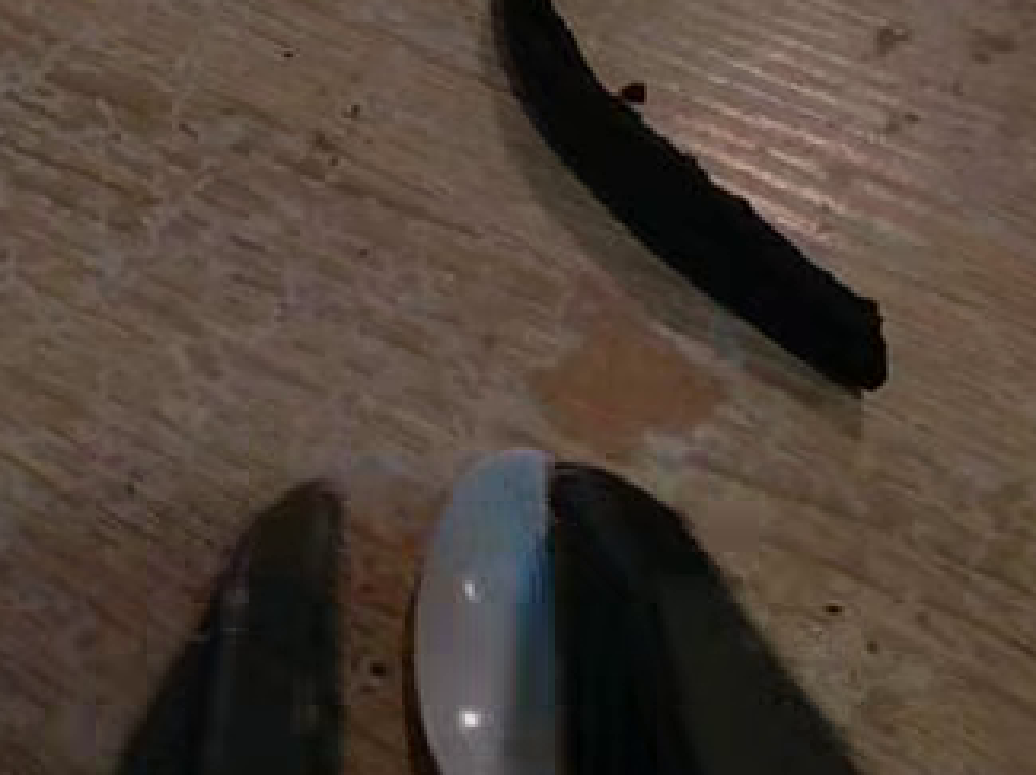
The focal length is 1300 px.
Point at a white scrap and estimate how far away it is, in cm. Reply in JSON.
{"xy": [482, 671], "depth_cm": 9.9}
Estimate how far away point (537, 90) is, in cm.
13.8
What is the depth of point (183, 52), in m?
0.145
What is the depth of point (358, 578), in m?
0.112
